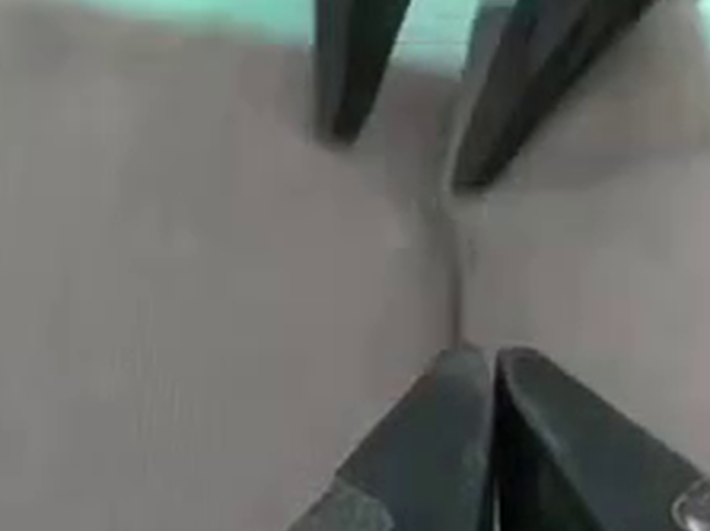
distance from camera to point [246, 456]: 0.22 m
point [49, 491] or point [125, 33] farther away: point [125, 33]
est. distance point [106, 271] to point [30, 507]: 0.06 m
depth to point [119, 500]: 0.20 m
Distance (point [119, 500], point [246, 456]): 0.03 m
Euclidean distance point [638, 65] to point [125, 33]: 0.15 m
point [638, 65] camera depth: 0.29 m
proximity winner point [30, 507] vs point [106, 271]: point [30, 507]
